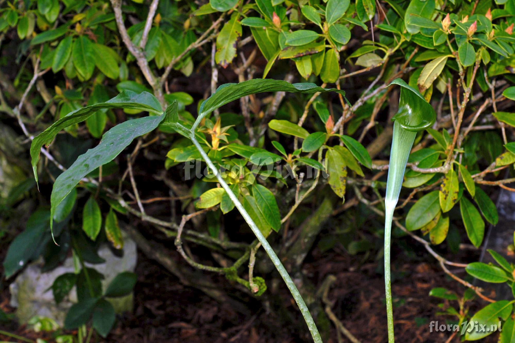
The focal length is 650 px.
What's the z-distance of the arisaema plant seen at (398, 159) from the camera? In metres, please. Roughly is fine.
Answer: 0.71 m
In this picture, how far from the camera is the leaf with spots seen at (88, 112)? In metres, please. Roughly is fine.
Answer: 0.70 m
How far back from the lens is the green leaflet seen at (254, 89)? In metres, please. Roughly is fine.
Answer: 0.71 m
